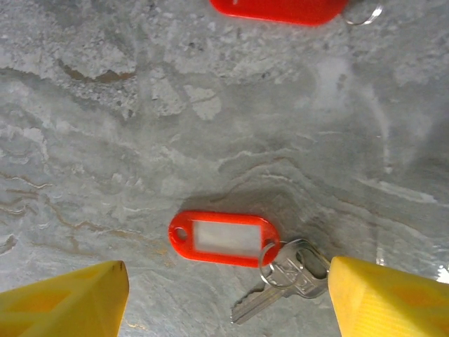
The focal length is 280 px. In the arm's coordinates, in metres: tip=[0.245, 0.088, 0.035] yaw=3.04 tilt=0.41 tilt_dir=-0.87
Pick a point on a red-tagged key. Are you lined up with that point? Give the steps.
Red-tagged key: at (223, 239)
Going straight down, the gripper lands at: (244, 245)
Offset right in the picture ~ -0.009 m
Offset up in the picture ~ 0.001 m
Picture right, in the arm's axes = (cos(yaw), sin(yaw)) = (cos(3.04), sin(3.04)) = (-0.995, 0.101)
Picture up, in the arm's axes = (-sin(yaw), cos(yaw)) = (-0.101, -0.995)
Move = offset right * picture right + offset up * picture up = -0.009 * (-0.995, 0.101) + 0.001 * (-0.101, -0.995) = (0.009, -0.002) m
Goal = tip + move = (0.245, 0.088) + (0.009, -0.002) = (0.254, 0.086) m
Length of the move = sqrt(0.009**2 + (-0.002)**2) = 0.009 m
Lined up (within 0.02 m)? 0.009 < 0.02, so yes
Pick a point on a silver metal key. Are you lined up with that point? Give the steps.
Silver metal key: at (280, 281)
Going straight down, the gripper lands at: (244, 245)
Offset right in the picture ~ 0.015 m
Offset up in the picture ~ -0.015 m
Picture right, in the arm's axes = (cos(yaw), sin(yaw)) = (cos(3.04), sin(3.04)) = (-0.995, 0.101)
Picture up, in the arm's axes = (-sin(yaw), cos(yaw)) = (-0.101, -0.995)
Move = offset right * picture right + offset up * picture up = 0.015 * (-0.995, 0.101) + (-0.015) * (-0.101, -0.995) = (-0.013, 0.016) m
Goal = tip + move = (0.245, 0.088) + (-0.013, 0.016) = (0.232, 0.104) m
Length of the move = sqrt((-0.013)**2 + 0.016**2) = 0.021 m
Lined up (within 0.02 m)? 0.021 >= 0.02, so no
